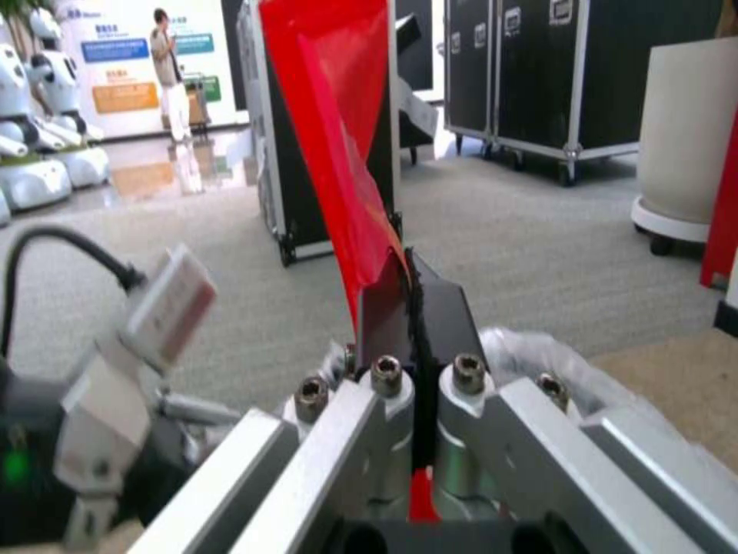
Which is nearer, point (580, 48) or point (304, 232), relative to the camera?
point (304, 232)

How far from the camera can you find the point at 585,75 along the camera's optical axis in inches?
69.81

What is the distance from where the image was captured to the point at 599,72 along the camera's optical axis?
1787 mm

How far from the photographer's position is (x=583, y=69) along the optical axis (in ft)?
5.79

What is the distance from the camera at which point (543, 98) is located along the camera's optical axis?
1997mm

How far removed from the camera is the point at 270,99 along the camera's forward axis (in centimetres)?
125.6

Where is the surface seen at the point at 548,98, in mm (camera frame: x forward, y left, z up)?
(1959, -942, 712)

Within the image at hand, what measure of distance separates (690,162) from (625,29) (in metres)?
0.89

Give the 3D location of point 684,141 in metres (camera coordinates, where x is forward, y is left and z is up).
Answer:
(1.149, -0.979, 0.317)

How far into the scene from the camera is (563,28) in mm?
1792

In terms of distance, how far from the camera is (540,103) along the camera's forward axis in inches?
79.59

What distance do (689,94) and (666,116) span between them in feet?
0.25

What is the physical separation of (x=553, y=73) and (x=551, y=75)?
1.3 cm

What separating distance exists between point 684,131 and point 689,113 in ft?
0.13

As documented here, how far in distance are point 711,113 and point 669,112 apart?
0.11 metres

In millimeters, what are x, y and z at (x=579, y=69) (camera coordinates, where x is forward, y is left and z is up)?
(1763, -997, 744)

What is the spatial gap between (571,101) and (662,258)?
817mm

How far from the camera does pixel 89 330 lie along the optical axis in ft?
3.73

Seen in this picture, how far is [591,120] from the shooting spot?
6.078 feet
